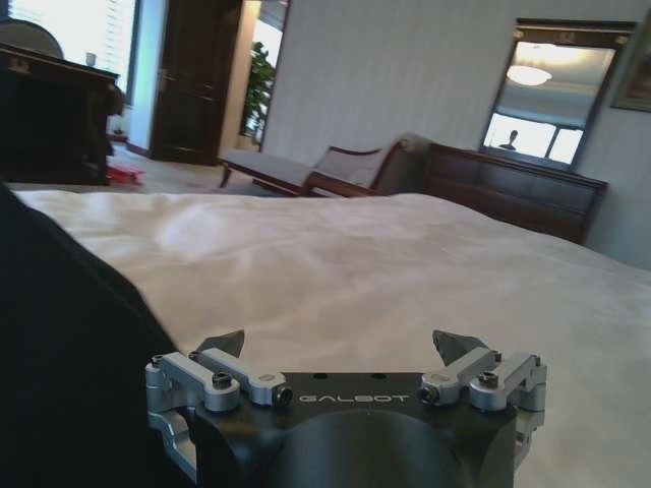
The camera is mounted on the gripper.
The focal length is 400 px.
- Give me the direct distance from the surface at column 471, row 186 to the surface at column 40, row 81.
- Around 299 centimeters
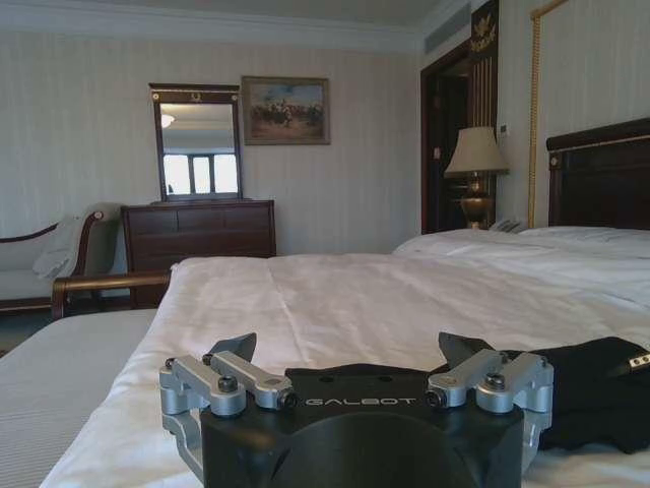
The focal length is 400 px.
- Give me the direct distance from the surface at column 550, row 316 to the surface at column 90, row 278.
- Around 168 centimeters
